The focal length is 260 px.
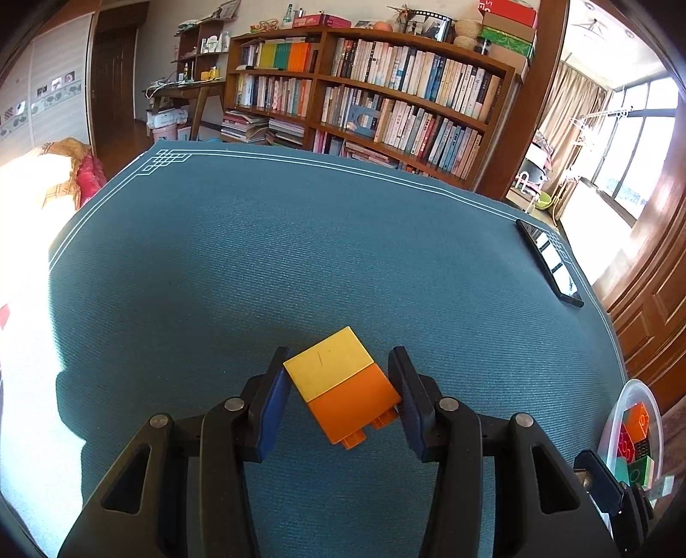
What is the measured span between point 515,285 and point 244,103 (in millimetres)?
1768

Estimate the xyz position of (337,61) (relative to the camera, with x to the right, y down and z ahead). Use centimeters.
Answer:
(-0.4, -103.1, 87.8)

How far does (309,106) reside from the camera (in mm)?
1036

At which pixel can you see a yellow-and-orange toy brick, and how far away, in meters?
(343,384), 0.094 meters

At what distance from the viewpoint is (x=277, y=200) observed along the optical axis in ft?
0.842

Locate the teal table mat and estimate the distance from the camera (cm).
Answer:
(300, 258), 20.8 cm

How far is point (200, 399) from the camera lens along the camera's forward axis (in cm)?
12.3

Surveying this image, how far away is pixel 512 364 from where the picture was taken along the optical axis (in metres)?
0.175

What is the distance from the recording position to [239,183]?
0.882 feet

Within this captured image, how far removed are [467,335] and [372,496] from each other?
0.448ft

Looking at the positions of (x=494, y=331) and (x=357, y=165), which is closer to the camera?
(x=494, y=331)

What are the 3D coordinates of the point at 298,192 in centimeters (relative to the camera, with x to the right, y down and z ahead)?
(-4.4, -10.4, 27.4)

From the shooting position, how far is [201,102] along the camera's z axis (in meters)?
1.213

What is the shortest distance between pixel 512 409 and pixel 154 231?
1.097ft

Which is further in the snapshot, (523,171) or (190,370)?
(523,171)

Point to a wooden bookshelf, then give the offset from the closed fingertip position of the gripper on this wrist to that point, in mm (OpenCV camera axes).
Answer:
(386,95), offset (198, -825, 735)

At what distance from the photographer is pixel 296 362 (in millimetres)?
101

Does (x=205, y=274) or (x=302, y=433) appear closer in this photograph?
(x=302, y=433)

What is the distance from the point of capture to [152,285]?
0.162 m

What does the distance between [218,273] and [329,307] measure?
8.6cm
